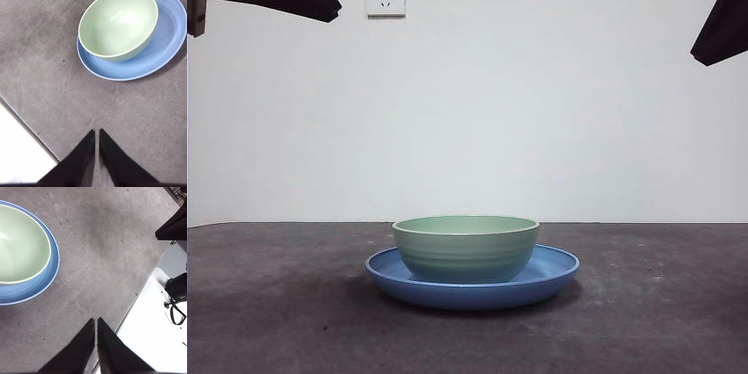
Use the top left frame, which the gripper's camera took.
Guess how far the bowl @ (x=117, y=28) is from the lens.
The bowl @ (x=117, y=28) is at a depth of 14 in.
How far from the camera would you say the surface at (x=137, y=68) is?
The surface at (x=137, y=68) is at a depth of 12 in.
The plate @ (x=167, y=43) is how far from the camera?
The plate @ (x=167, y=43) is at a depth of 12 in.
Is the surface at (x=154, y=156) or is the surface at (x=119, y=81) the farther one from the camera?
As for the surface at (x=154, y=156) and the surface at (x=119, y=81), the farther away is the surface at (x=119, y=81).
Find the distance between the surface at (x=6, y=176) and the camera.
The distance between the camera and the surface at (x=6, y=176) comes out to 13 in.
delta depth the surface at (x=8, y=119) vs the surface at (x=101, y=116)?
The distance from the camera to the surface at (x=8, y=119) minus the distance to the surface at (x=101, y=116) comes out to 3 in.
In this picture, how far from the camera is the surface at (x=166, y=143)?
The camera is separated from the surface at (x=166, y=143) by 10 in.
